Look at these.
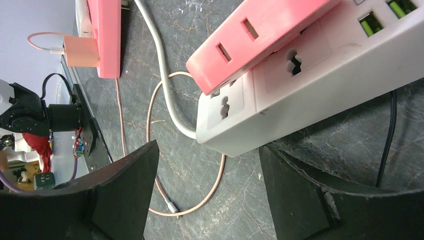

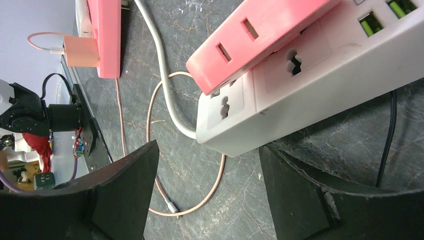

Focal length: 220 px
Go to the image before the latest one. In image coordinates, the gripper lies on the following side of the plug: right.
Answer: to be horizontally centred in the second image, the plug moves right.
